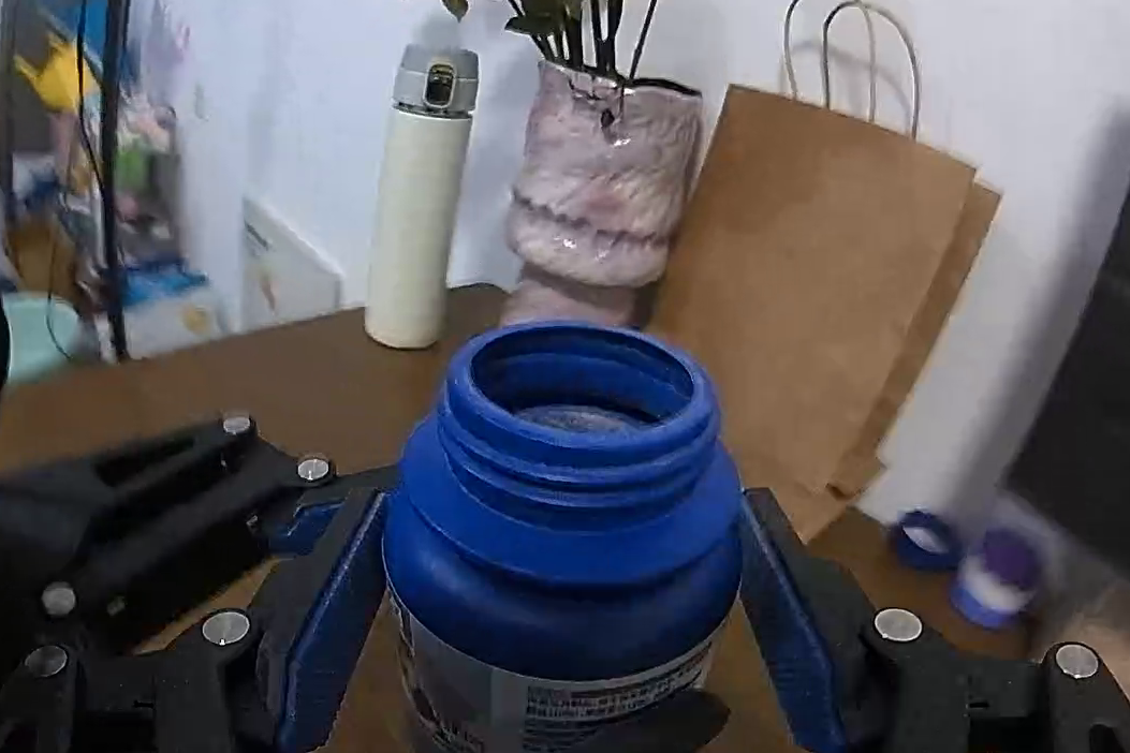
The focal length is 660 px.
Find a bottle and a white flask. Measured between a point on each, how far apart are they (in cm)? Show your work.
Bottle: pixel (561, 561), depth ≈ 8.2 cm
White flask: pixel (416, 207), depth ≈ 47.2 cm
Offset across the image ≈ 15.6 cm
Depth offset = 47.2 - 8.2 = 39.0 cm
Distance = sqrt(offset across the image^2 + depth offset^2) = sqrt(15.6^2 + 39.0^2) = 42.0 cm
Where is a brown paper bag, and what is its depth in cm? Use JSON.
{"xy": [830, 304], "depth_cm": 36.9}
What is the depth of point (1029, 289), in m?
0.344
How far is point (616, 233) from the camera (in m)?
0.454
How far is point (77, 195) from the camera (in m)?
1.462
